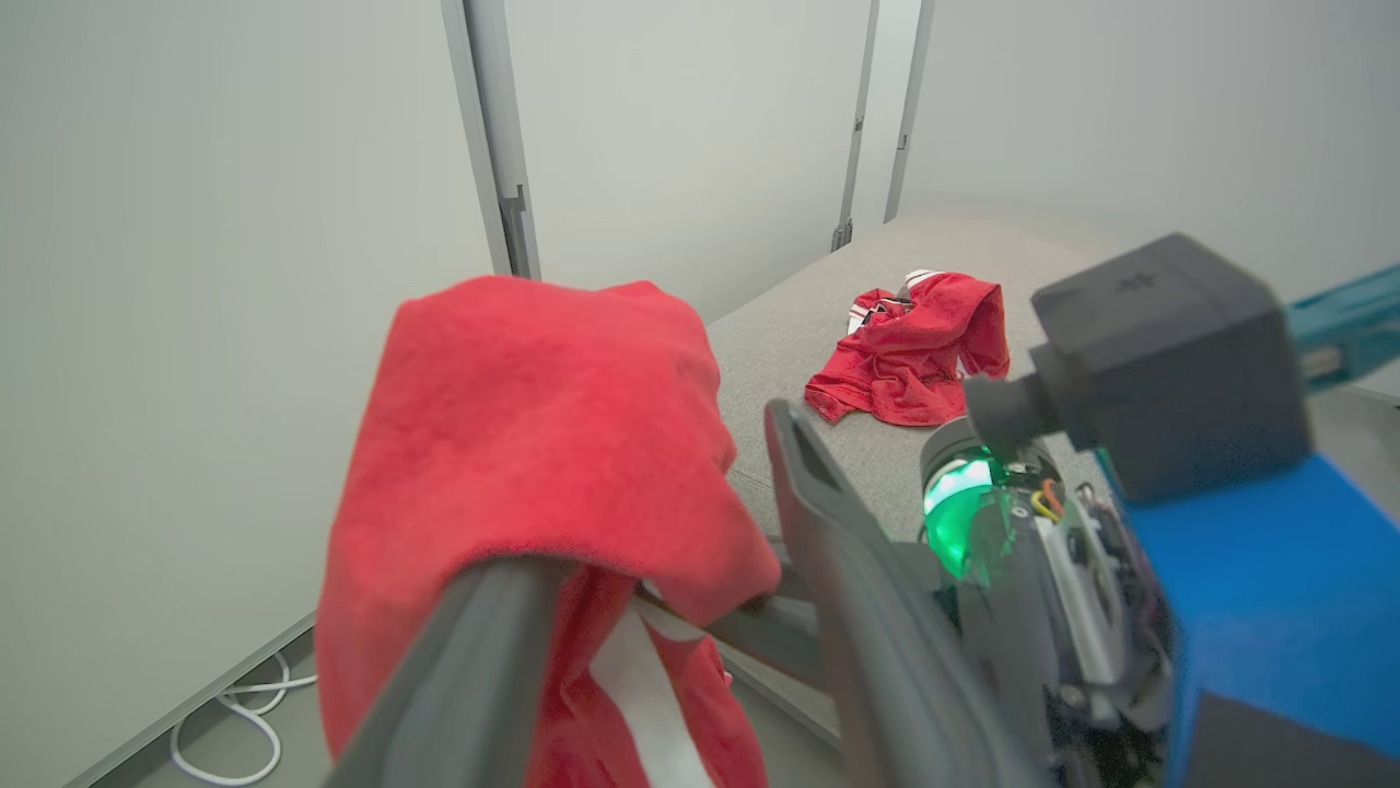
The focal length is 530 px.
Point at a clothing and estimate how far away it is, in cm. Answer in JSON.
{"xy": [891, 375], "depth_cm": 49.2}
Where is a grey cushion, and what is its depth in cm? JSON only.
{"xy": [774, 337], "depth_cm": 62.5}
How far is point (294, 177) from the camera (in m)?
0.498
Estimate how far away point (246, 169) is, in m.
0.465
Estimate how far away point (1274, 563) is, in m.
0.065
